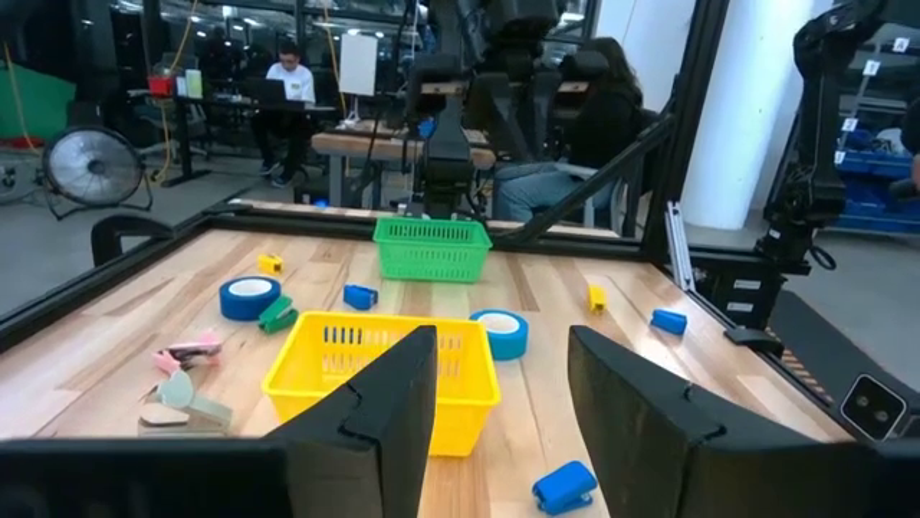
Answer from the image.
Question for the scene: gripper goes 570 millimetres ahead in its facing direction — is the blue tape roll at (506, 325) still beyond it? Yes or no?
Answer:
No.
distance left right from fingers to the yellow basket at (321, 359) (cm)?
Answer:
About 12.9 centimetres to the left, I think.
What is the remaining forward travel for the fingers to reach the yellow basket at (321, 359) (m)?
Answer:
Around 0.240 metres to go.
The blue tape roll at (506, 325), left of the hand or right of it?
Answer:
Right.
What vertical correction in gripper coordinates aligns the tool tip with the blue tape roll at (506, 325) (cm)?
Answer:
You'd move 16.4 centimetres down.
